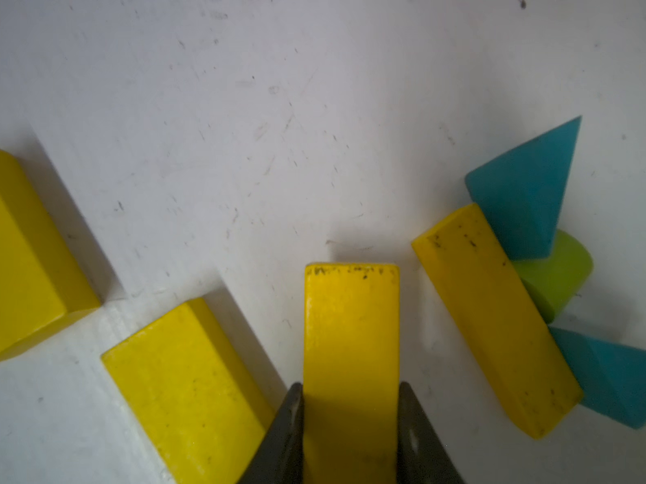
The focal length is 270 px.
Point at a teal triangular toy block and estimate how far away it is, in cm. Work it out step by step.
Position in the image: (627, 378)
Edge pixels: (605, 414), (623, 345)
Size in pixels = √((623 − 605)² + (414 − 345)²) = 71 px
Physical size ≈ 2.8 cm
Distance from the camera = focal length × physical size ÷ size in pixels = 270 × 2.8 ÷ 71 = 10.6 cm
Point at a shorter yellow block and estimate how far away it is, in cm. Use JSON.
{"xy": [196, 400], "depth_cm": 9.1}
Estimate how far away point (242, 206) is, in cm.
10.9
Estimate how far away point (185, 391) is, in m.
0.09
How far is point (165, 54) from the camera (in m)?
0.11
